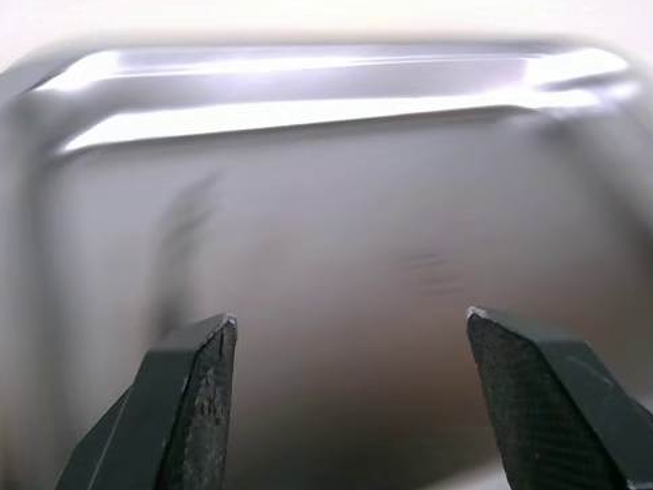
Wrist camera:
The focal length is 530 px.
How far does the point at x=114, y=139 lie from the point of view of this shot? Around 7.0 inches.
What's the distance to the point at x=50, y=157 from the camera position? It's roughly 6.6 inches from the lens.
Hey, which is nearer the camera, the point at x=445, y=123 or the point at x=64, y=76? The point at x=64, y=76 is nearer.
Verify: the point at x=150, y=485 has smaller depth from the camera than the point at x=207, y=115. Yes
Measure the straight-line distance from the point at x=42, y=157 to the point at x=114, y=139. roughly 0.9 inches
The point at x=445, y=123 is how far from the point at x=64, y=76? Best guess: 6.3 inches.
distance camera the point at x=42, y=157 It's about 6.5 inches away.
